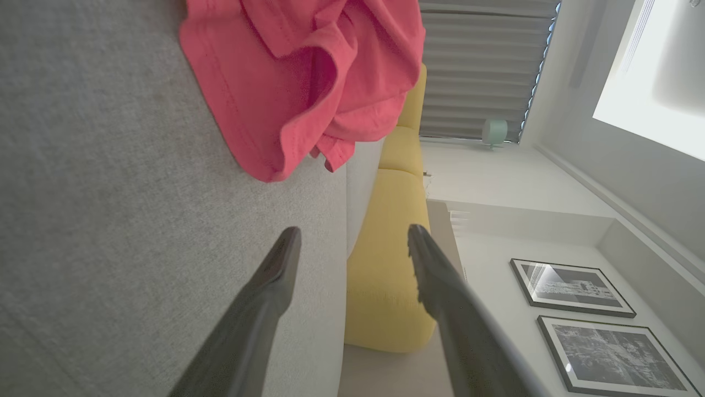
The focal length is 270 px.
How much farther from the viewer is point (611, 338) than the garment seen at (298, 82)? The depth gap between the garment seen at (298, 82) and the farther point (611, 338) is 1.2 m.
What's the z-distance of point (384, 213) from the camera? Looking through the camera, point (384, 213) is about 1.3 m away.
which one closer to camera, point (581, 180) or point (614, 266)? Point (581, 180) and point (614, 266) differ in depth, and the closer of them is point (614, 266).
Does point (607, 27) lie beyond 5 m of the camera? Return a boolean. False
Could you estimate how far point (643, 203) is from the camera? The depth of point (643, 203) is 2.0 m.
